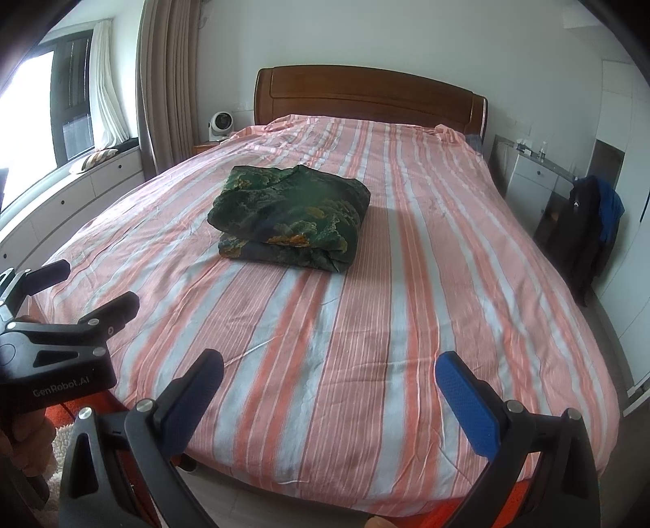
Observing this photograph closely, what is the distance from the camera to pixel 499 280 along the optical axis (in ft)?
1.470

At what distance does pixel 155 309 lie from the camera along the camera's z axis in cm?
34.5

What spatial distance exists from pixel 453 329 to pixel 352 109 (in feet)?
5.848

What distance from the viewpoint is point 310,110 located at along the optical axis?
157.8 cm

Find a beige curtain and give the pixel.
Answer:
(167, 81)

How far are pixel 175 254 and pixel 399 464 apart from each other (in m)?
0.547

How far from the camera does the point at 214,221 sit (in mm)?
400

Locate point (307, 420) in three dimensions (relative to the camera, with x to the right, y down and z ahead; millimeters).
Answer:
(-24, 161, 249)

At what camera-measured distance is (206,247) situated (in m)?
0.484

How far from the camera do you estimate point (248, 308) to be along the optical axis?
0.363m

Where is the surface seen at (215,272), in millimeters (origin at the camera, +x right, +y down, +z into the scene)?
(-204, -11, 422)

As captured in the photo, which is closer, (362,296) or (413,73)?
(362,296)

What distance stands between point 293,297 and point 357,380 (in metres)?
0.163

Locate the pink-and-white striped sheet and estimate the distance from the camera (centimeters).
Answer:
(366, 325), 35.1 centimeters

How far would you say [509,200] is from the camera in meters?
1.420

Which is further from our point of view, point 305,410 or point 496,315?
point 496,315

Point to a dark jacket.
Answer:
(589, 228)

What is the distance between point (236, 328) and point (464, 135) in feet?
6.519

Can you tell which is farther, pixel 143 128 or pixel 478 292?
pixel 143 128

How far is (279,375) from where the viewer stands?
11.35 inches

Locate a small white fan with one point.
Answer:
(220,126)
